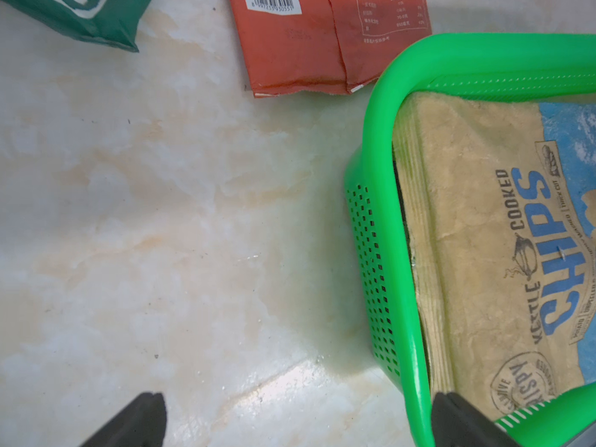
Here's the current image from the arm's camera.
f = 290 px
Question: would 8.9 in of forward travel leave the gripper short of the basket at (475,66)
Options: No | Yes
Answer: No

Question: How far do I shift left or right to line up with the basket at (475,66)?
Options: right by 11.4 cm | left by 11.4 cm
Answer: right by 11.4 cm

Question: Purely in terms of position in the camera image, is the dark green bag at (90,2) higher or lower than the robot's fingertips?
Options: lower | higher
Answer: higher

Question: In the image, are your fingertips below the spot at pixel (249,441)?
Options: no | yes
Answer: no

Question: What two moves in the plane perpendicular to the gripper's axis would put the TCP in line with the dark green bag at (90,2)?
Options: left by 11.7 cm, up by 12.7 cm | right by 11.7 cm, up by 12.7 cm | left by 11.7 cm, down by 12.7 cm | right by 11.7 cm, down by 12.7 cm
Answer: left by 11.7 cm, up by 12.7 cm

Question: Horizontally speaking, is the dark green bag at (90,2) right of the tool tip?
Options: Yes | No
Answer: No

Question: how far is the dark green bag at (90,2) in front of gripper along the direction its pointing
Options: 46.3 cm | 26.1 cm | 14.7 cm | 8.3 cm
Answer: 14.7 cm

